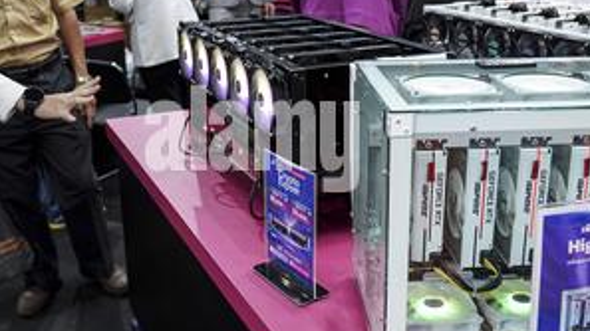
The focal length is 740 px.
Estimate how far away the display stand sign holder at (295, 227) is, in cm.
133.4
